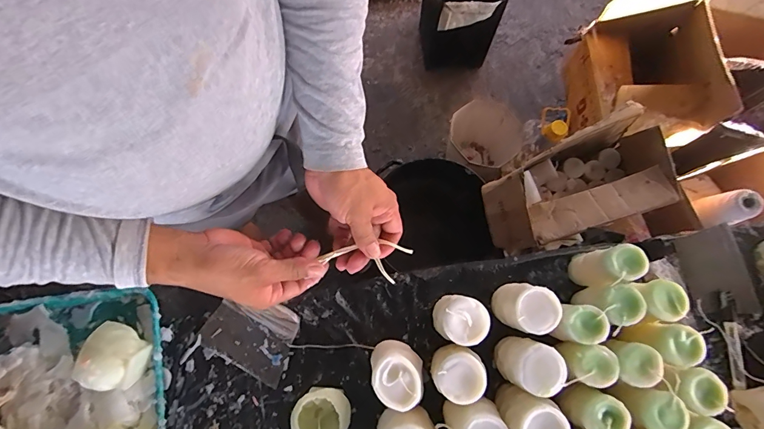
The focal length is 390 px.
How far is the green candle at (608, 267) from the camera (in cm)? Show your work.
Edges: (567, 270), (649, 259)
Real size ≈ 11.7 cm
Size in pixels = sqrt((649 - 567)^2 + (270 - 259)^2) = 83 px
Distance = focal length * real size / size in pixels = 390 * 11.7 / 83 = 55.0 cm
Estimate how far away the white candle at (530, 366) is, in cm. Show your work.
Edges: (494, 351), (566, 380)
Real size ≈ 10.3 cm
Size in pixels = sqrt((566 - 494)^2 + (380 - 351)^2) = 78 px
Distance = focal length * real size / size in pixels = 390 * 10.3 / 78 = 51.5 cm
